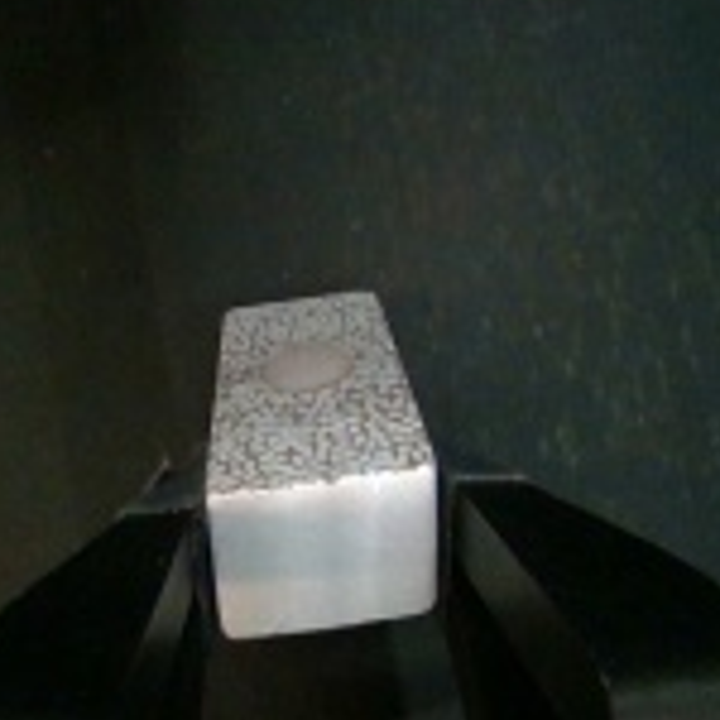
sensor-to-spot at 592,333 distance: 20.1 centimeters
sensor-to-spot at 496,276 distance: 20.2 centimeters
sensor-to-spot at 45,424 distance: 19.4 centimeters
sensor-to-spot at 60,424 distance: 19.4 centimeters
sensor-to-spot at 285,88 distance: 20.9 centimeters
sensor-to-spot at 655,324 distance: 20.1 centimeters
distance from the spot at 655,324 to the spot at 295,266: 9.3 centimeters
